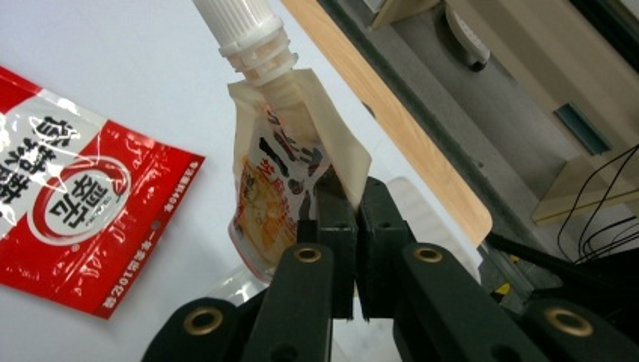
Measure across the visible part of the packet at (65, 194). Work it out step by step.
Actual span ~ 15.9 cm
Endpoints: (23, 289), (100, 116)
Span in the image = sqrt((100 - 23)**2 + (289 - 116)**2) = 189 px
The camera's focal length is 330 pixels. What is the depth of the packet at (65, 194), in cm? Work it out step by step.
Depth = focal length * actual span / span in the image = 330 * 15.9 / 189 = 27.8 cm
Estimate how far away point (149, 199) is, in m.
0.290
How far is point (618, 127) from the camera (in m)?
1.088
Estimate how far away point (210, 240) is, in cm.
30.6
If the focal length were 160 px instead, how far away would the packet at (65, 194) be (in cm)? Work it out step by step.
Depth = focal length * actual span / span in the image = 160 * 15.9 / 189 = 13.5 cm
